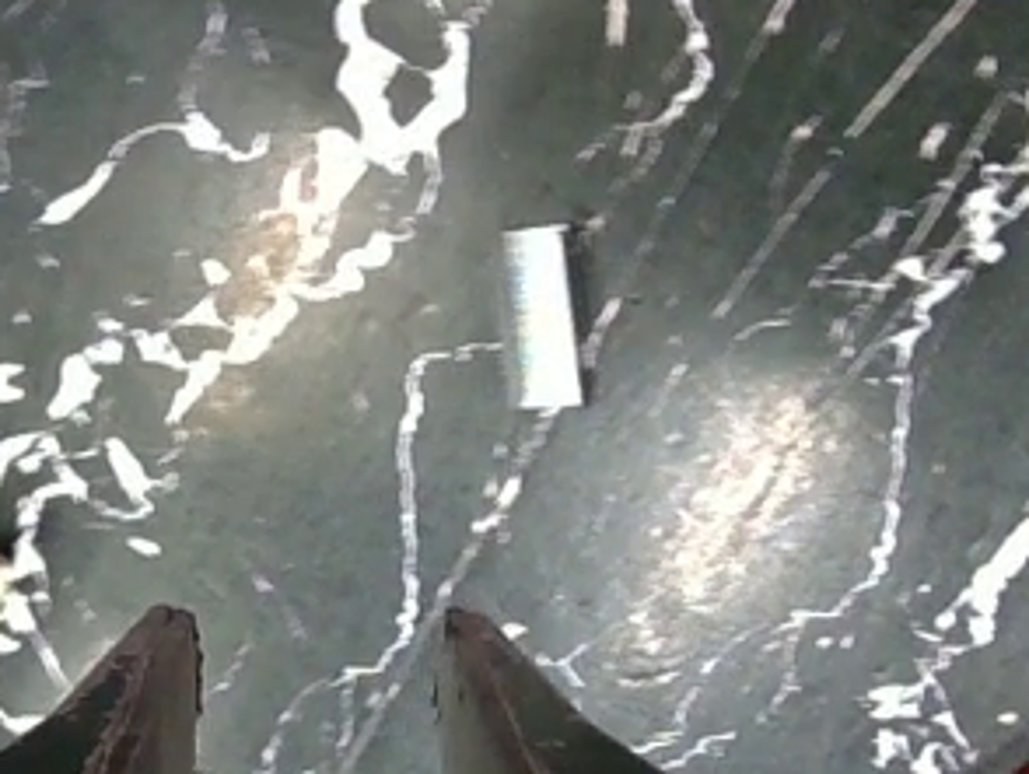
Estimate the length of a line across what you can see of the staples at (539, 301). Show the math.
Actual size: about 3.1 cm
Edge pixels: (534, 230), (548, 408)
Size in the image = sqrt((548 - 534)^2 + (408 - 230)^2) = 179 px
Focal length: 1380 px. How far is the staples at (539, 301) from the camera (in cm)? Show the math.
Depth = focal length * actual size / size in the image = 1380 * 3.1 / 179 = 23.9 cm
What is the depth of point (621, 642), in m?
0.252
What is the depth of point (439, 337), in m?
0.245
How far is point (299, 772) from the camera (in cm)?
29.0
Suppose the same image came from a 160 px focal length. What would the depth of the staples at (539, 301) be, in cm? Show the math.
Depth = focal length * actual size / size in the image = 160 * 3.1 / 179 = 2.8 cm
